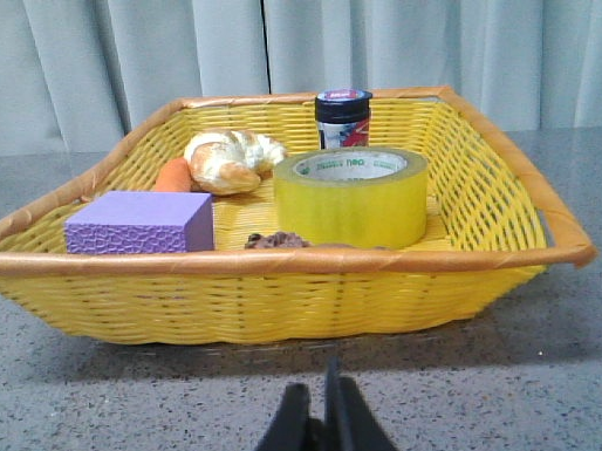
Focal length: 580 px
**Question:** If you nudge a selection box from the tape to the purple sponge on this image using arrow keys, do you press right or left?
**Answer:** Left

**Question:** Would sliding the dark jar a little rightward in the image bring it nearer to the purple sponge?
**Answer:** No

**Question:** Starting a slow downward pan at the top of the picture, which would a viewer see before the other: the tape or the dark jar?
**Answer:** The dark jar

